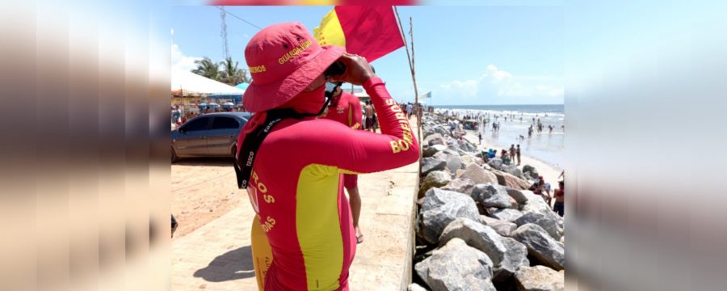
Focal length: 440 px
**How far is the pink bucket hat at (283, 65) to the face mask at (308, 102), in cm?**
16.2

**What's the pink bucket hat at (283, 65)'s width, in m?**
0.318

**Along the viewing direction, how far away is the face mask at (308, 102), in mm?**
1553

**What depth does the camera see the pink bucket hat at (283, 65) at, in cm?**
146.5

